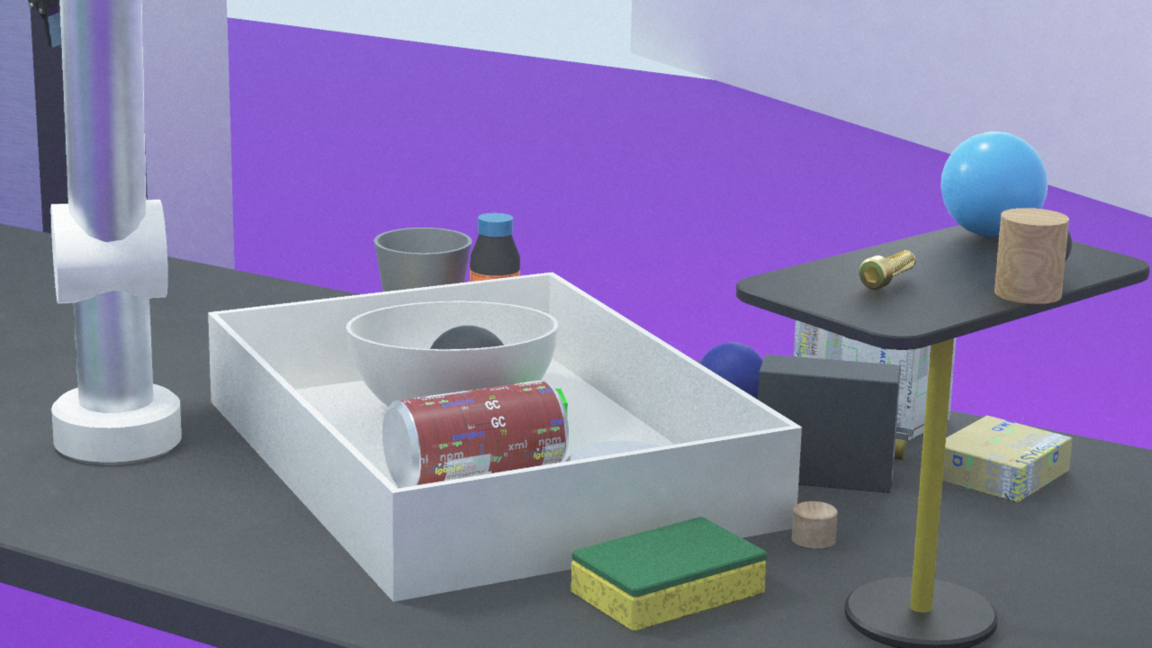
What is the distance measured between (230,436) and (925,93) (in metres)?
4.37

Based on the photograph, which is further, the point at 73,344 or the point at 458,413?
the point at 73,344

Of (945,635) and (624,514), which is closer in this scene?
(945,635)

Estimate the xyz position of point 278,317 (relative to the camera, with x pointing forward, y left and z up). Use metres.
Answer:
(1.693, 0.237, 0.005)

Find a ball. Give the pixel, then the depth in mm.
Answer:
[992,181], 1317 mm

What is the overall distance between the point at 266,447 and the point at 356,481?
0.20 meters

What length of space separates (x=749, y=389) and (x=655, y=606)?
0.38 metres

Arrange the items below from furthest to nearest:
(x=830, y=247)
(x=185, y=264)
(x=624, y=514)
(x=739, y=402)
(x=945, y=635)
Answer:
(x=830, y=247) > (x=185, y=264) > (x=739, y=402) > (x=624, y=514) > (x=945, y=635)

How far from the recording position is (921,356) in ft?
5.35

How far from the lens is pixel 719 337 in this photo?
4160 millimetres

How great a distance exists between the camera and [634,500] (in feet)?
4.63

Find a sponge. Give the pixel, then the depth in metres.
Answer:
(668, 572), 1.333 metres

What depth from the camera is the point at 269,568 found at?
1.40 m

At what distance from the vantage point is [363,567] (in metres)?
1.40

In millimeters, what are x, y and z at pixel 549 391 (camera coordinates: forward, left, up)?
(1538, 19, -49)

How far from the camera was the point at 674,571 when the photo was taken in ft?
4.38

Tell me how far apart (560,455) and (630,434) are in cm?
11.5

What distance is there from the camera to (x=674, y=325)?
422.9 cm

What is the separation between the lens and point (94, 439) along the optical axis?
1.55m
